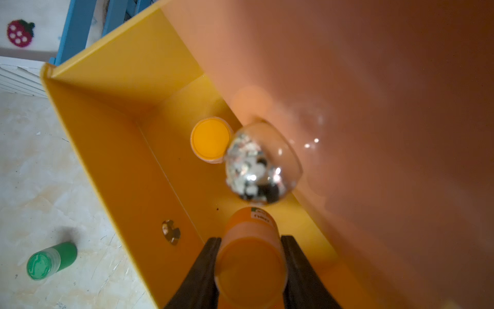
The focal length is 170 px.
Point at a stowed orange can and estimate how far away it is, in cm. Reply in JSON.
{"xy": [251, 277], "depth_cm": 7.1}
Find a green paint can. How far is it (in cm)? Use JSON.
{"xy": [54, 259], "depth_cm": 22.9}
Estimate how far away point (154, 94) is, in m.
0.155
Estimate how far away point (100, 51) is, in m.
0.104
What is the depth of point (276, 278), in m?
0.071
